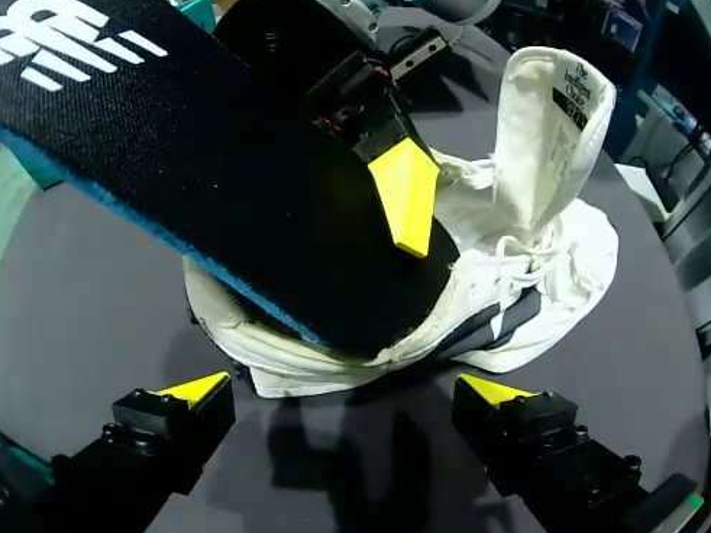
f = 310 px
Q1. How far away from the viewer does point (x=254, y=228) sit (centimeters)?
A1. approximately 6.7 cm

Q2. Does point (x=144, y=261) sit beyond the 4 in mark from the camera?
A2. yes

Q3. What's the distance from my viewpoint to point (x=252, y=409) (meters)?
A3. approximately 0.173 m

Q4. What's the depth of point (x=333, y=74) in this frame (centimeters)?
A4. approximately 13.7 cm

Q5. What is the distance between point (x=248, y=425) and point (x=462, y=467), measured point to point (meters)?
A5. approximately 0.138 m

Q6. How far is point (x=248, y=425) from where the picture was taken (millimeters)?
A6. approximately 168 mm

